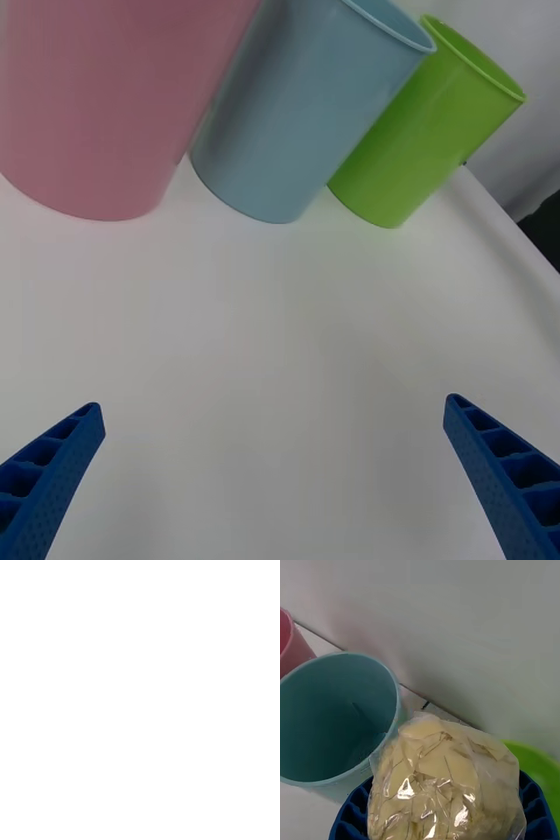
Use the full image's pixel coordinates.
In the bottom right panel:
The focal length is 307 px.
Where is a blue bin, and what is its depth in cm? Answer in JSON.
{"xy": [326, 725], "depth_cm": 45.6}
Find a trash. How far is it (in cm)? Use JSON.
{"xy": [441, 807], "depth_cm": 9.4}
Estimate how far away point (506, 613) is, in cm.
31.0
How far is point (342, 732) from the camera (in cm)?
49.2
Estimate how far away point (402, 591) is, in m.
0.394
